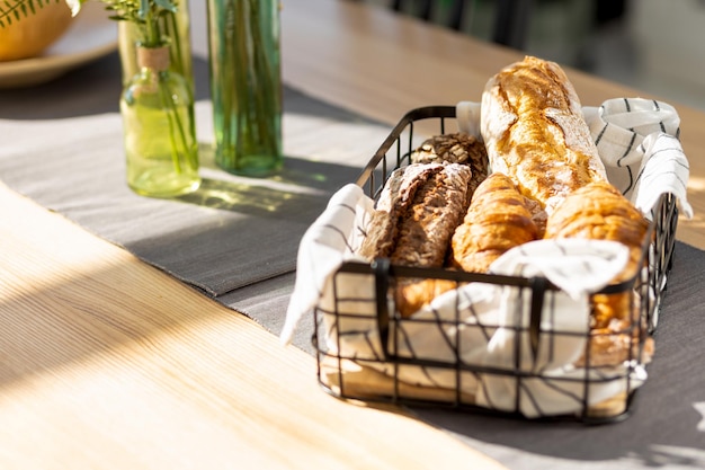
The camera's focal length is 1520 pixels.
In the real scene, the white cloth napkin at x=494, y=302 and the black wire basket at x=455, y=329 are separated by 0.036 m, point to point.
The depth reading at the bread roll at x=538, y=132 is 1.404 m.
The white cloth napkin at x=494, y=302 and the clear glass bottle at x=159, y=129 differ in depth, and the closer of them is the white cloth napkin.
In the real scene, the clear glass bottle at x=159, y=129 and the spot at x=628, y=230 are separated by 0.629 m, point to point.
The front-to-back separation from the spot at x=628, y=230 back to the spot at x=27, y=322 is 0.185 m.
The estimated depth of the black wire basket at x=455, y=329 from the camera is 1.134 m.
